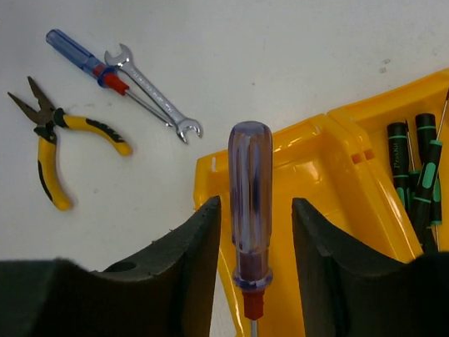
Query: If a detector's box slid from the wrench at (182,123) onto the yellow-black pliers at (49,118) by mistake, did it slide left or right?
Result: left
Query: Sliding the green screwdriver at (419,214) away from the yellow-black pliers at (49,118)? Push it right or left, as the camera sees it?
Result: right
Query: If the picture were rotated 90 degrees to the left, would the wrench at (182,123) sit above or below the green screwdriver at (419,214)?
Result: below
